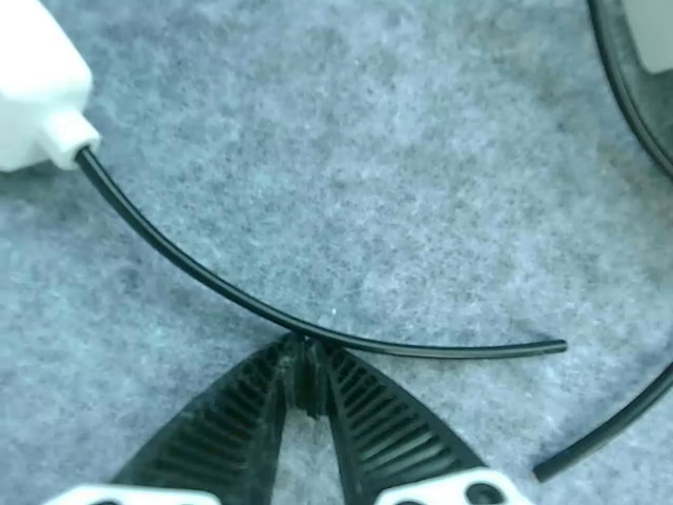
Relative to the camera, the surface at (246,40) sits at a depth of 0.124 meters.
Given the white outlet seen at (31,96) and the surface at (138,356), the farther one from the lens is the surface at (138,356).
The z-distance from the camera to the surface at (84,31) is 0.121 meters.
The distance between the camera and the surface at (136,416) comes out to 0.125 meters.
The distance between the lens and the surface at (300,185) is 0.126 meters.
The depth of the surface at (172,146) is 0.124 meters.
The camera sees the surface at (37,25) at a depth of 0.105 meters.
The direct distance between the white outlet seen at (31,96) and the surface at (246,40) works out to 0.052 meters.
